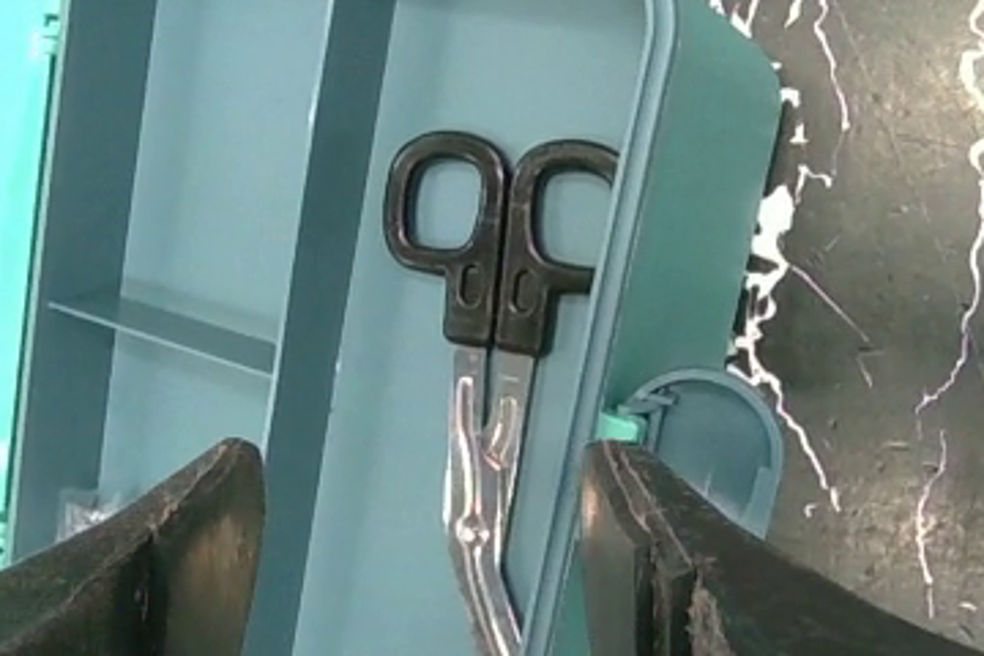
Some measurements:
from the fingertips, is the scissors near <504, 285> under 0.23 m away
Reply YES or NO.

YES

